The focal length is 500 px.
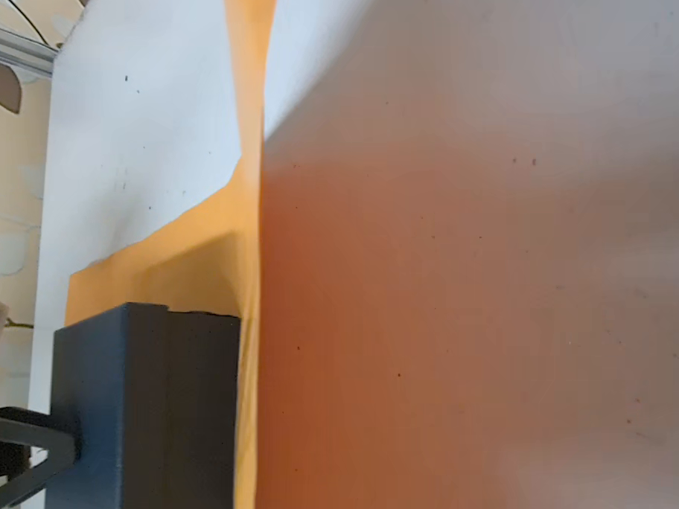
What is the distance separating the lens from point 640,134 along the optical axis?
0.543ft

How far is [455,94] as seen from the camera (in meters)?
0.21

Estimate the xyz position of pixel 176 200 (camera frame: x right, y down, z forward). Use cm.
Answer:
(-12.7, -3.9, 37.3)

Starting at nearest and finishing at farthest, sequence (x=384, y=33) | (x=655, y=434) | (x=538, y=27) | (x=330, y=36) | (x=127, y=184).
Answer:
(x=655, y=434), (x=538, y=27), (x=384, y=33), (x=330, y=36), (x=127, y=184)

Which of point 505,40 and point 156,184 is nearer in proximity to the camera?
point 505,40

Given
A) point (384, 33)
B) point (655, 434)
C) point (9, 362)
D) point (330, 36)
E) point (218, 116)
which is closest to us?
point (655, 434)

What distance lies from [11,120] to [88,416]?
2.229ft

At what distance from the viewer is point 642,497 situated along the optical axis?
0.492 feet

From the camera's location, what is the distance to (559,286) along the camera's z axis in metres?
0.17

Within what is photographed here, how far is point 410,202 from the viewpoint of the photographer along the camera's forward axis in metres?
0.22

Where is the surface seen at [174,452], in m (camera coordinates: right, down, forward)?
(-0.082, 0.092, 0.231)

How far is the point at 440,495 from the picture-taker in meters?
0.19

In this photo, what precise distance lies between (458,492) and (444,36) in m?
0.17

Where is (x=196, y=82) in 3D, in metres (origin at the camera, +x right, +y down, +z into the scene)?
(-0.109, -0.121, 0.373)

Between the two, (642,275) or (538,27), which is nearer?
(642,275)

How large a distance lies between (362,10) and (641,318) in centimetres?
18.0

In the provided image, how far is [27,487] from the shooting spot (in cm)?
25.6

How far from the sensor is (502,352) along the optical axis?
18.3 centimetres

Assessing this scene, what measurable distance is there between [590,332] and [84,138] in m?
0.57

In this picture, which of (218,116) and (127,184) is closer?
(218,116)

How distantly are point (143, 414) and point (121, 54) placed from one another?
412mm

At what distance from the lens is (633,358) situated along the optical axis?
0.515 ft

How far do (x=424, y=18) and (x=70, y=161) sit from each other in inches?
20.87
